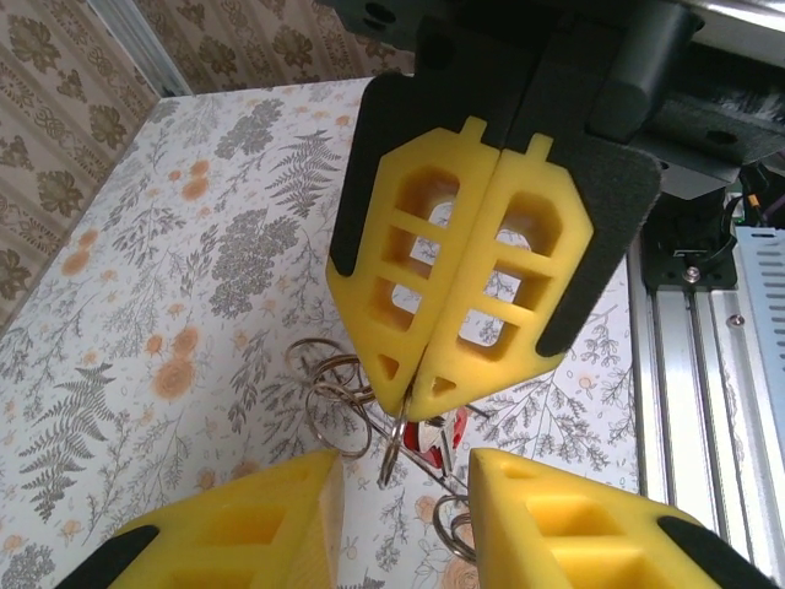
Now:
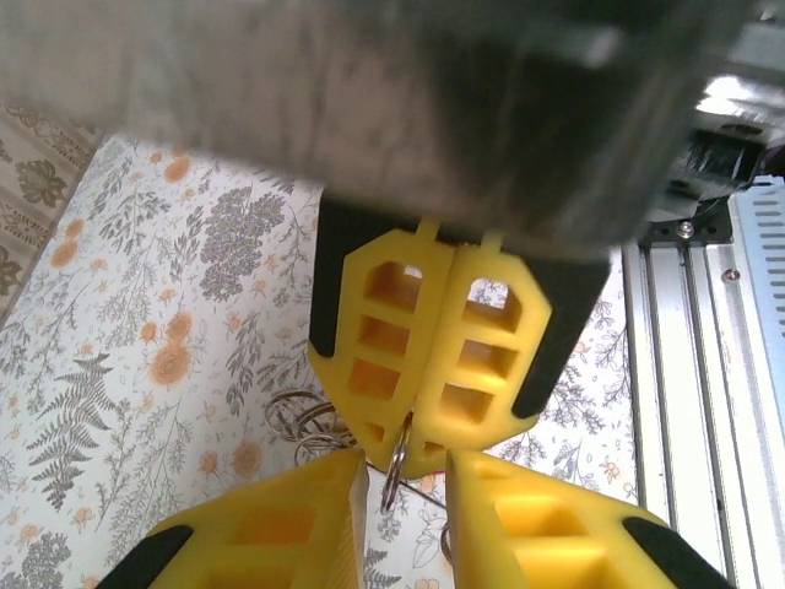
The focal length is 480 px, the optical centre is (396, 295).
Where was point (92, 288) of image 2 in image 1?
[101, 298]
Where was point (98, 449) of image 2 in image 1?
[93, 460]
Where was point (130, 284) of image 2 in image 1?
[139, 296]
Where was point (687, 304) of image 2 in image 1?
[692, 347]
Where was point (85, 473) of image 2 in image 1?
[77, 483]
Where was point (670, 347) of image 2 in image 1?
[675, 388]
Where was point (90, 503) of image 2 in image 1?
[79, 515]
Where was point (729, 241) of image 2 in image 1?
[733, 287]
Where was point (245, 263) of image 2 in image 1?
[257, 282]
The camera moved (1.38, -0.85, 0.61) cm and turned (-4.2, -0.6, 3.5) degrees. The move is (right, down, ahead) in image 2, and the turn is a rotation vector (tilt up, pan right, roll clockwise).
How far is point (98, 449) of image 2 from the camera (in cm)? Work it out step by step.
Same point in image 1: (93, 460)
Lens distortion: small
Corrected for the turn = (93, 460) rotated by (4.2, 0.6, -3.5) degrees = (116, 438)
Shift in x = 116 - 98 = 18 px
Pixels from centre = 116 - 396 = -280 px
Depth = (focal length * move right - pixels from centre * move ahead) / shift = (480 * 1.38 - (-280) * 0.61) / 18 = (662.4 - (-170.8)) / 18 = 833.2 / 18 = 46.3 cm
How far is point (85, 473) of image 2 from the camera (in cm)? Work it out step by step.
Same point in image 1: (77, 483)
Lens distortion: small
Corrected for the turn = (77, 483) rotated by (4.2, 0.6, -3.5) degrees = (103, 461)
Shift in x = 103 - 85 = 18 px
Pixels from centre = 103 - 396 = -293 px
Depth = (focal length * move right - pixels from centre * move ahead) / shift = (480 * 1.38 - (-293) * 0.61) / 18 = (662.4 - (-178.73)) / 18 = 841.13 / 18 = 46.7 cm
